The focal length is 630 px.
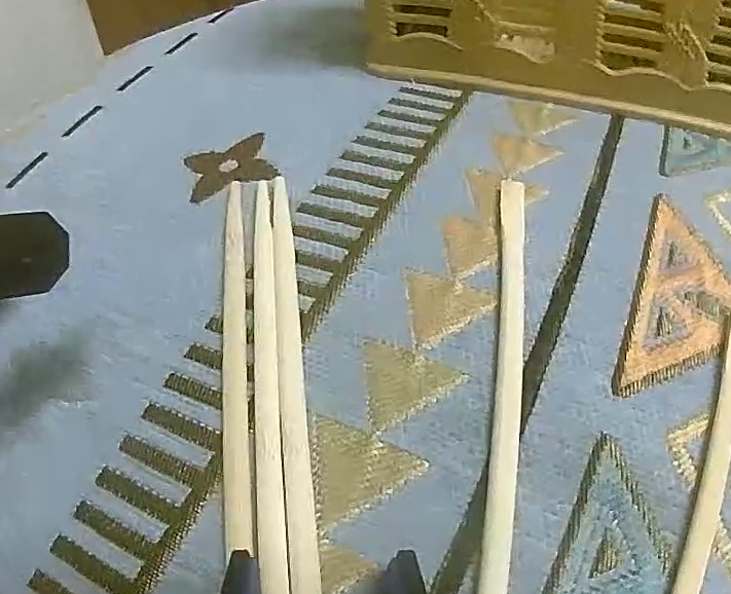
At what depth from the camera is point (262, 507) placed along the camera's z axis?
135mm

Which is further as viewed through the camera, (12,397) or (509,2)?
(509,2)

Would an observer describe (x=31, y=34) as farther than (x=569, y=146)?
Yes

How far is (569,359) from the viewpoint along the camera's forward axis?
157 millimetres

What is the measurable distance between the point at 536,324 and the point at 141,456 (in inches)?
4.27

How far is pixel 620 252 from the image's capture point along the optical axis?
183 millimetres

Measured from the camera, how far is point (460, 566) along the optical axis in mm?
123

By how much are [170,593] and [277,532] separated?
0.028 m

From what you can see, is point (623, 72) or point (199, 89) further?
point (199, 89)

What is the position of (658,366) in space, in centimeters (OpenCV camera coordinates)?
(7.7, 1.5, 15.3)

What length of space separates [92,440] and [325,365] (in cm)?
6.5

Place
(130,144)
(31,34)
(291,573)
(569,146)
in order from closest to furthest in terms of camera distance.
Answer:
(291,573), (569,146), (130,144), (31,34)

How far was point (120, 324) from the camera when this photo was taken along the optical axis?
180 mm

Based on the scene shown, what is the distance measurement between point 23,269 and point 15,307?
8.1 cm

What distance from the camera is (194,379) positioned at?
0.535 ft

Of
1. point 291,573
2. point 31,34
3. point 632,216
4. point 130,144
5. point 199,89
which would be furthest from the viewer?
point 31,34

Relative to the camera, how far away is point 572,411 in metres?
0.146

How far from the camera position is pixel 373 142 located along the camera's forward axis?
23.2cm

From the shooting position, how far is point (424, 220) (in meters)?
0.198

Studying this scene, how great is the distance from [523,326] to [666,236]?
0.066 m

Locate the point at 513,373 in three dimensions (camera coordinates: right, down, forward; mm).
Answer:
(37, 18, 154)

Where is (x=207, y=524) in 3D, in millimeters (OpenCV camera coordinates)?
(-36, 51, 134)

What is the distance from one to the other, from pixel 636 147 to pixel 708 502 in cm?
14.3
